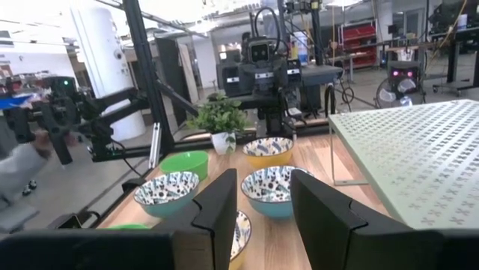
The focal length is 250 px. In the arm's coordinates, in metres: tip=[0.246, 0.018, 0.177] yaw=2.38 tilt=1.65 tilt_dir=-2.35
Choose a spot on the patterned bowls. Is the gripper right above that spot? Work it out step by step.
Patterned bowls: pixel (267, 184)
Where the gripper would land: below the image
Error right in the image ≈ 0.016 m
Error up in the image ≈ 0.309 m
Image right, in the arm's axes = (cos(yaw), sin(yaw)) = (cos(2.38), sin(2.38)) = (-0.724, 0.690)
Image up, in the arm's axes = (-sin(yaw), cos(yaw)) = (-0.690, -0.724)
Move = error right × image right + error up × image up = 0.016 × (-0.724, 0.690) + 0.309 × (-0.690, -0.724) = (-0.225, -0.213) m
New position = tip + move = (0.246, 0.018) + (-0.225, -0.213) = (0.021, -0.195) m
Length of the move = √((-0.225)² + (-0.213)²) = 0.310 m
Lined up (within 0.02 m)? 0.310 ≥ 0.02, so no
